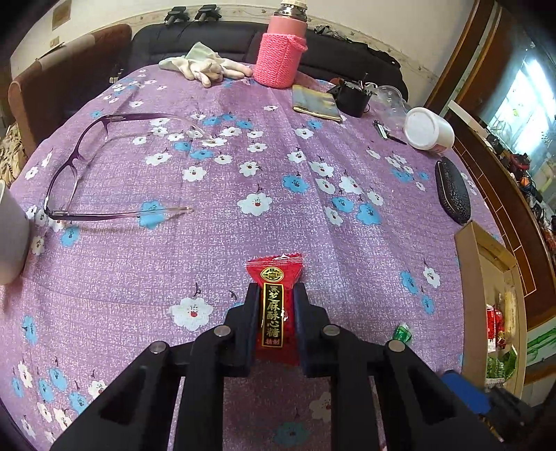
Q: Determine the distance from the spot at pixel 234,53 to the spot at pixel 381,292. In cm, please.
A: It's about 134 cm.
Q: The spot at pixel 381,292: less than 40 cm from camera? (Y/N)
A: Y.
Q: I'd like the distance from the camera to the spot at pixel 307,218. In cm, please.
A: 17 cm, roughly.
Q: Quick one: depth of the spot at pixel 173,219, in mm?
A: I'd say 151 mm.
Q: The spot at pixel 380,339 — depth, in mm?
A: Around 133 mm.
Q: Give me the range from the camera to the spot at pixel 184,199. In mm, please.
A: About 162 mm.
